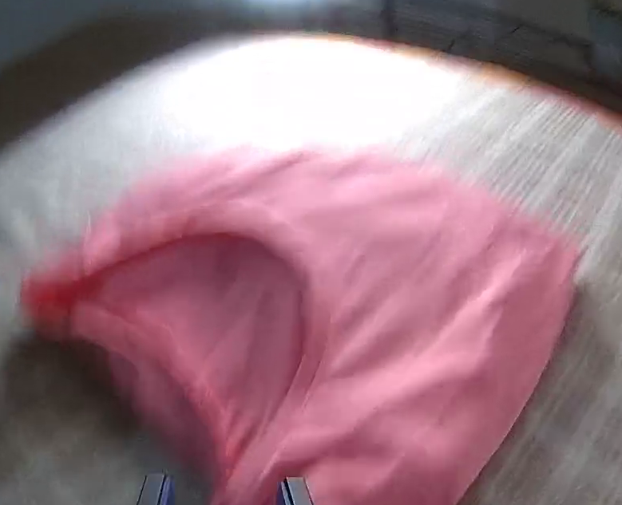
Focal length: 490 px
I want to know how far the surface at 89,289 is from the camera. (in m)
~0.261 m
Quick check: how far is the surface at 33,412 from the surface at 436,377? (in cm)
~21.6 cm
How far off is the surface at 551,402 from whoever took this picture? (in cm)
~22.2 cm
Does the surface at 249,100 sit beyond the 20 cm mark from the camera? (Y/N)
Y
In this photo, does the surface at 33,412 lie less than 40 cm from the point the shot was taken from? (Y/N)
Y
